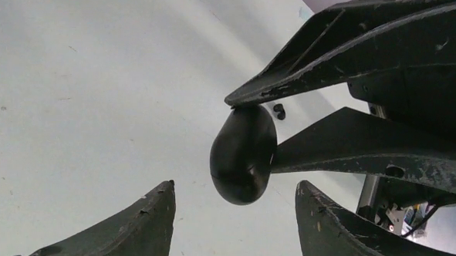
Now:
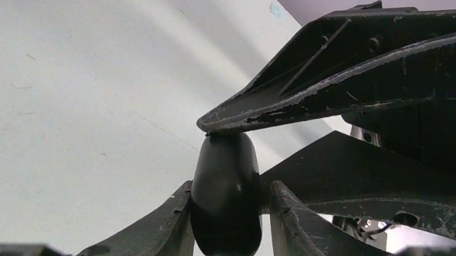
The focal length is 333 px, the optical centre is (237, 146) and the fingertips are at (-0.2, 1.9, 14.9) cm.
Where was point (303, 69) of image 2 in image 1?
[306, 51]
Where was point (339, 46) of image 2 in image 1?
[336, 32]
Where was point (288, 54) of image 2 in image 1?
[297, 41]
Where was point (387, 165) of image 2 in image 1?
[382, 129]
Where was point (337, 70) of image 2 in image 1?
[328, 50]
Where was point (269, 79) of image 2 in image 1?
[282, 62]
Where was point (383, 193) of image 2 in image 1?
[375, 151]
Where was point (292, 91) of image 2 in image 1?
[297, 69]
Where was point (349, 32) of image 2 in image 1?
[344, 20]
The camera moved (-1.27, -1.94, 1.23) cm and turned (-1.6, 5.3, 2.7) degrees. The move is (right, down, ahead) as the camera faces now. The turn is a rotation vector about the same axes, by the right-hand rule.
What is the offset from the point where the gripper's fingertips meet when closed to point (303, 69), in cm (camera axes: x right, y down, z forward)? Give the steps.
Match in image 1: (306, 51)
Lens distortion: small
Without the rotation = (306, 51) rotated by (1.6, -5.3, -2.7) degrees = (270, 40)
Shift in x = 270 − 303 = -33 px
Pixels from centre = 270 − 237 = 33 px
Depth = (focal length × move right − pixels from centre × move ahead) / shift = (333 × (-1.27) − 33 × 1.23) / (-33) = (-422.91 − 40.59) / (-33) = -463.5 / (-33) = 14.0 cm
Right of the camera = (x − centre x) × depth / focal length = (303 − 237) × 14.0 / 333 = 2.8 cm
Down from the camera = (y − centre y) × depth / focal length = (69 − 146) × 14.0 / 333 = -3.2 cm
From the fingertips = (right, down, depth) − fingertips = (2.8, -3.2, 14.0) − (-0.2, 1.9, 14.9) = (3.0, -5.1, -0.9) cm
Is that point where the fingertips would close? no
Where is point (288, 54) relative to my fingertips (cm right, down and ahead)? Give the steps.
Match in image 1: (297, 41)
Lens distortion: small
Without the rotation = (297, 41) rotated by (1.6, -5.3, -2.7) degrees = (261, 30)
Shift in x = 261 − 288 = -27 px
Pixels from centre = 261 − 237 = 24 px
Depth = (focal length × move right − pixels from centre × move ahead) / shift = (333 × (-1.27) − 24 × 1.23) / (-27) = (-422.91 − 29.52) / (-27) = -452.43 / (-27) = 16.8 cm
Right of the camera = (x − centre x) × depth / focal length = (288 − 237) × 16.8 / 333 = 2.6 cm
Down from the camera = (y − centre y) × depth / focal length = (54 − 146) × 16.8 / 333 = -4.6 cm
From the fingertips = (right, down, depth) − fingertips = (2.6, -4.6, 16.8) − (-0.2, 1.9, 14.9) = (2.8, -6.5, 1.9) cm
Is that point where the fingertips would close? no
